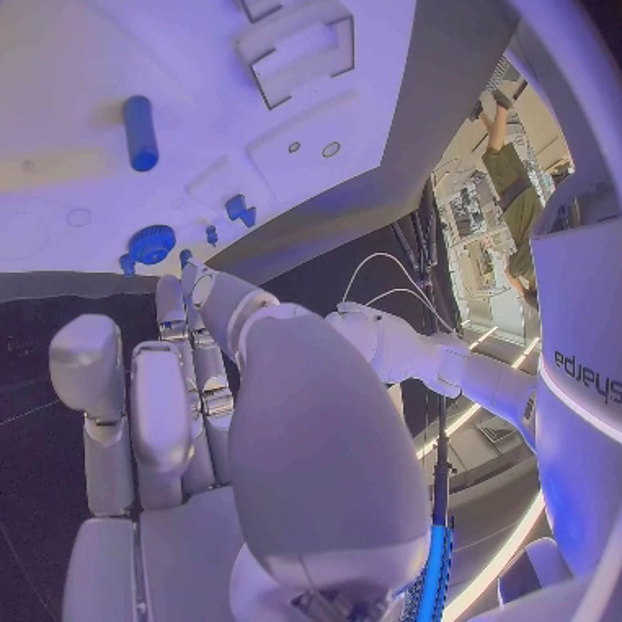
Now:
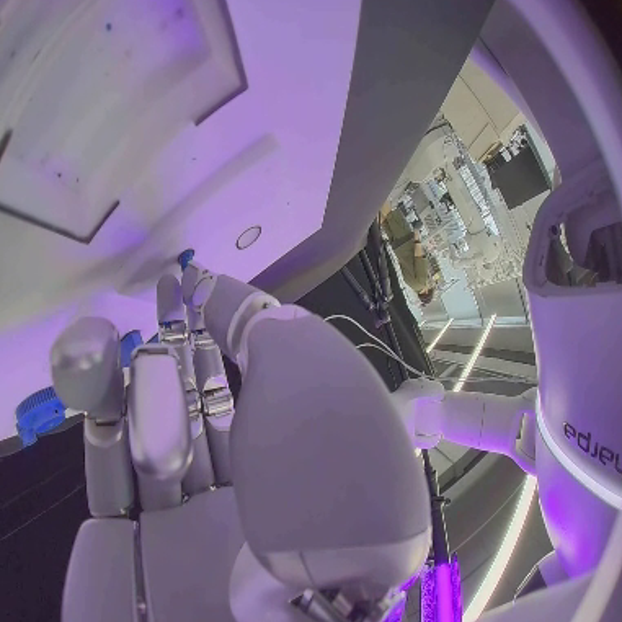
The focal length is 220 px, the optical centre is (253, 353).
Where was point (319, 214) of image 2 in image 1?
[379, 153]
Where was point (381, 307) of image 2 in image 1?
[424, 270]
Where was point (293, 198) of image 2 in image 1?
[363, 132]
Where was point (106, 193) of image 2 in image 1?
[287, 89]
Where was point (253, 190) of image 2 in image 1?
[341, 118]
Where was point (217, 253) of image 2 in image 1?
[309, 154]
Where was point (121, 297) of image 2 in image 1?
[247, 160]
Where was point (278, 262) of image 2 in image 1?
[343, 184]
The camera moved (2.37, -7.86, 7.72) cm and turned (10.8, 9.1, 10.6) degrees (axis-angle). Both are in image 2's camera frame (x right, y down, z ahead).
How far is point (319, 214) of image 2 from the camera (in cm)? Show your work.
In image 1: (379, 153)
Lens distortion: too large to triangulate
Depth by eye ≈ 20.0 cm
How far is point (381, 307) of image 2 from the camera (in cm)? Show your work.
In image 1: (424, 270)
Lens distortion: too large to triangulate
Depth by eye ≈ 62.4 cm
